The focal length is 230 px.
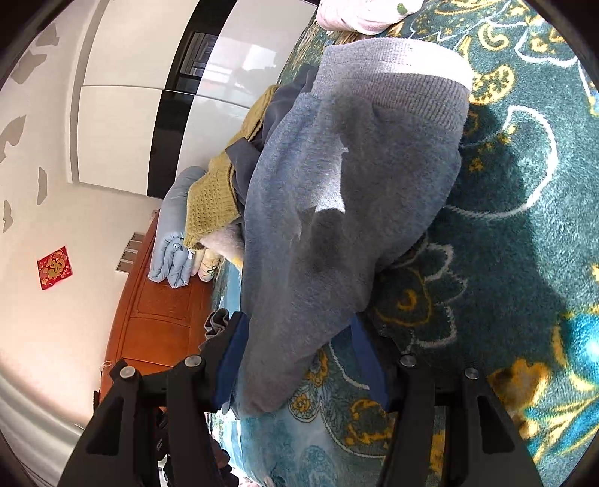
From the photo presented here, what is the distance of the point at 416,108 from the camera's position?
0.07m

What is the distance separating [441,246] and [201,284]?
1496mm

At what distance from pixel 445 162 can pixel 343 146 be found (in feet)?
0.17

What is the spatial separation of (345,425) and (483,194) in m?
0.16

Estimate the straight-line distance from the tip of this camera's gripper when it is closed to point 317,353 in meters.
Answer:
0.07

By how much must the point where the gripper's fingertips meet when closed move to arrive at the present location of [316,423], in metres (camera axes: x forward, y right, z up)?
(0.024, 0.014, -0.100)

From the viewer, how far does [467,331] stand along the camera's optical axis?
7.3 centimetres

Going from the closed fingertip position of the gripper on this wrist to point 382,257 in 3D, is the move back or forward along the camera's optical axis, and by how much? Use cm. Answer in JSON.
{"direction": "back", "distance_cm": 1.9}

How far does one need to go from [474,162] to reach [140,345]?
1.41m

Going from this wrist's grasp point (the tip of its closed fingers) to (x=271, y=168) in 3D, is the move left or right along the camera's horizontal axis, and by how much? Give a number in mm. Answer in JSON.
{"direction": "left", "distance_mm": 24}

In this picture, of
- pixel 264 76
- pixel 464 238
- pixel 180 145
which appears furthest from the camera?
pixel 180 145

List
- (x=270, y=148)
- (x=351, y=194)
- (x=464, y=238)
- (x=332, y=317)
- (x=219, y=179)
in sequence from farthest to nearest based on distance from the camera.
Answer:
(x=219, y=179)
(x=270, y=148)
(x=332, y=317)
(x=351, y=194)
(x=464, y=238)

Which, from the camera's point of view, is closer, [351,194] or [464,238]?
[464,238]

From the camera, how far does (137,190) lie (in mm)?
1842

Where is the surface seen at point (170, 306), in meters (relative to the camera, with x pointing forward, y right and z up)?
(1.199, -0.768, -0.293)

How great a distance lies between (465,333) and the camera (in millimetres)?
74

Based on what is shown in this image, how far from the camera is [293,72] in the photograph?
25.17 inches

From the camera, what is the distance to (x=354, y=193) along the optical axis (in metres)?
0.11

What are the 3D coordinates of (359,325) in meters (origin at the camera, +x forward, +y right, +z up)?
(0.103, 0.029, -0.032)

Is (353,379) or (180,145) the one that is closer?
(353,379)

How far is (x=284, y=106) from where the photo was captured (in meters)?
0.26

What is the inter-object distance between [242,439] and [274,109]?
571 millimetres

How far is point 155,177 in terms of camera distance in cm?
179.3

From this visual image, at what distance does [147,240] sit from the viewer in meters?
1.49

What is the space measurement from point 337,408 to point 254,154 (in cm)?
29.6

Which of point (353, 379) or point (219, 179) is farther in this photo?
point (219, 179)

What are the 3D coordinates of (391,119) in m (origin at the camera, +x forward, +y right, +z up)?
(0.082, 0.041, 0.061)
